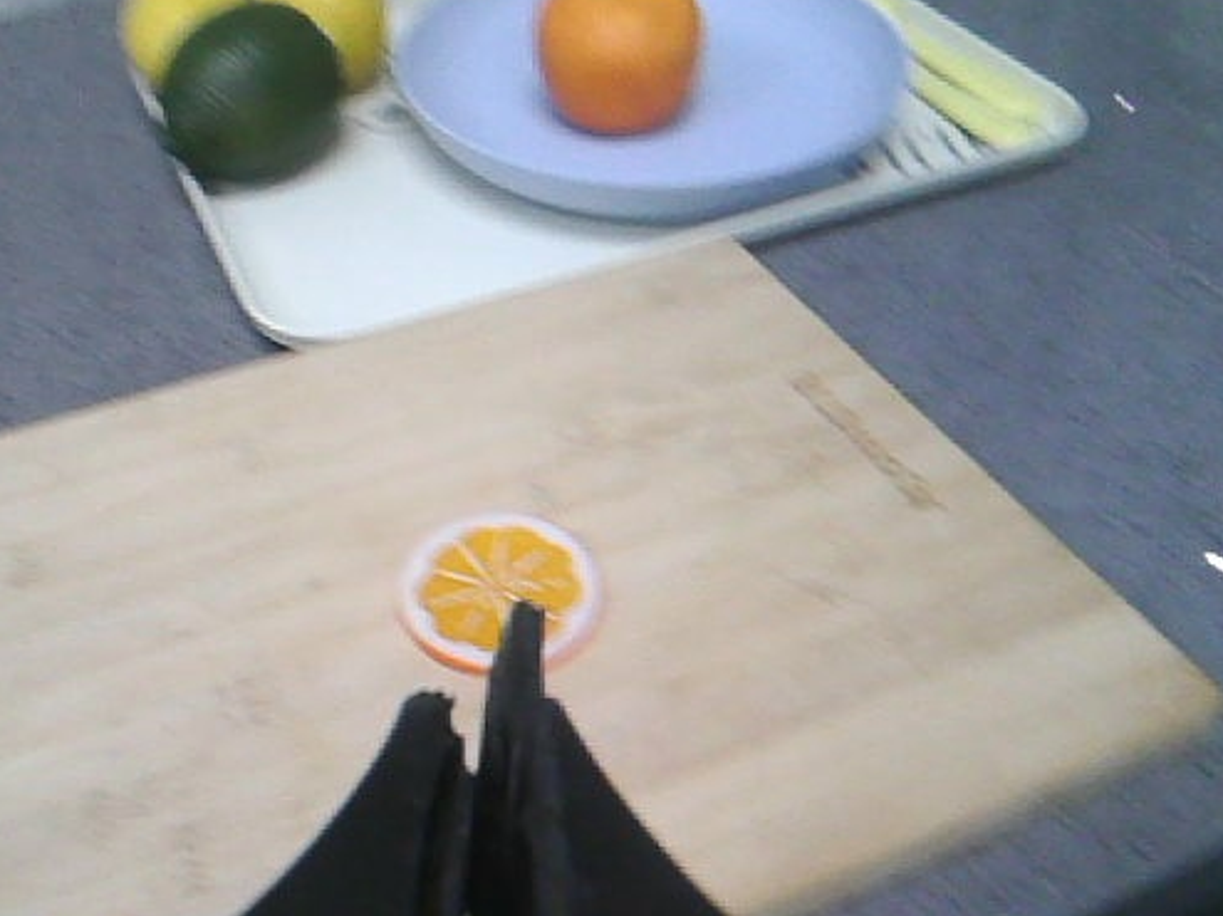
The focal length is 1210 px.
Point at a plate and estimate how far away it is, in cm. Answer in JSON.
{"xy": [803, 65], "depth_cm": 58.3}
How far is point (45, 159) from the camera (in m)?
0.563
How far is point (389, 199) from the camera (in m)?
0.528
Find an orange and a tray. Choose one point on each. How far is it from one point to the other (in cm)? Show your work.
Orange: pixel (617, 28), depth ~ 50.3 cm
Tray: pixel (380, 238), depth ~ 50.6 cm
Difference in the image plane ~ 13.1 cm
Depth difference = 50.6 - 50.3 = 0.3 cm
Straight-line distance = sqrt(difference in the image plane**2 + depth difference**2) = sqrt(13.1**2 + 0.3**2) = 13.1 cm
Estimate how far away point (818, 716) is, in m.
0.314
